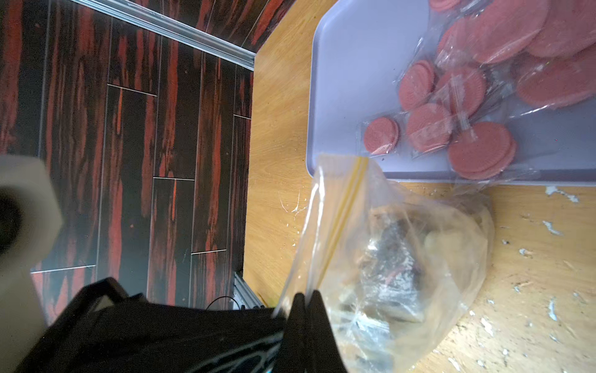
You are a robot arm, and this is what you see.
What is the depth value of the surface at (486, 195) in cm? 18.0 centimetres.
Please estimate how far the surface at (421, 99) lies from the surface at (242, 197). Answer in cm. 69.0 centimetres.
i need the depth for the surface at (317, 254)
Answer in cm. 9.9 centimetres.
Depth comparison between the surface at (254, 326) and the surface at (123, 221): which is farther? The surface at (123, 221).
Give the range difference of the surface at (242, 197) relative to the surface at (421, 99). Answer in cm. 58.5 centimetres.
